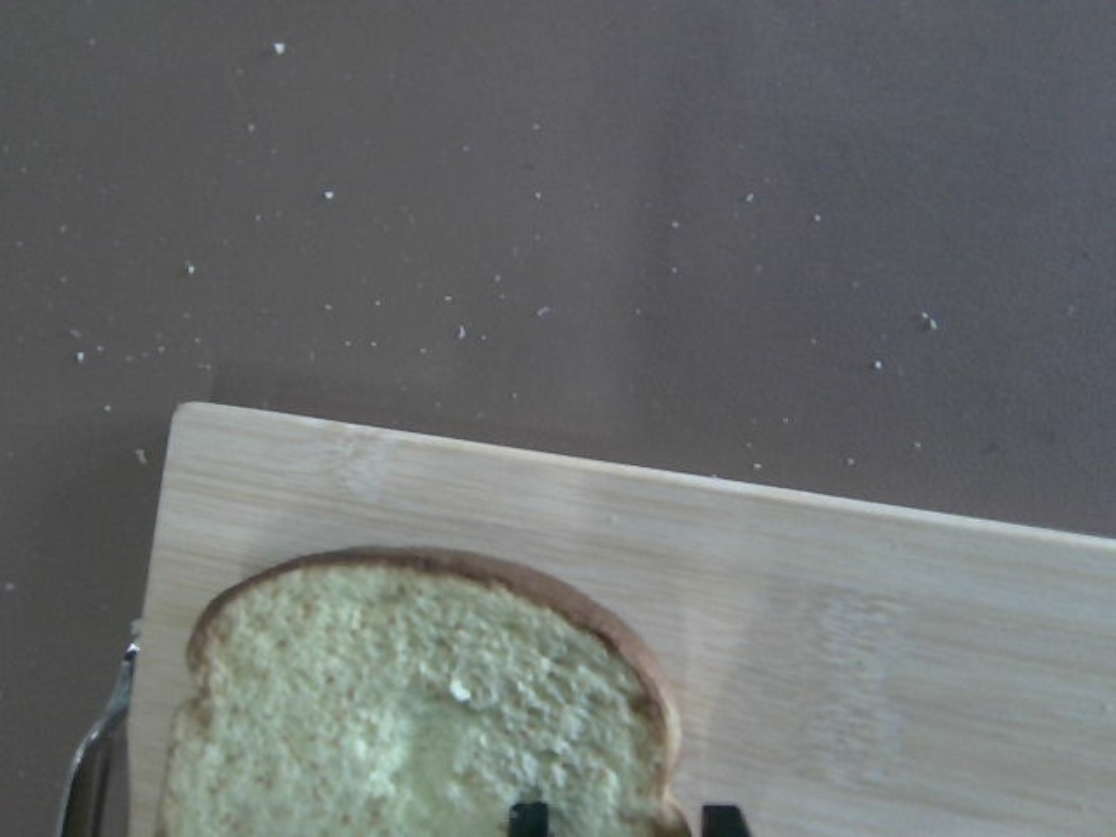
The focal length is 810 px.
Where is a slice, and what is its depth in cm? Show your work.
Pixel: (403, 715)
Opposite edges: (194, 692), (666, 692)
Apparent span = 666 - 194 = 472 px
Actual span: about 9.9 cm
Distance = focal length * actual span / apparent span = 810 * 9.9 / 472 = 17.0 cm
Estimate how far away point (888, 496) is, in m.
0.174
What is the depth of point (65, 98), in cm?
22.9
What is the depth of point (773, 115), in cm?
18.3
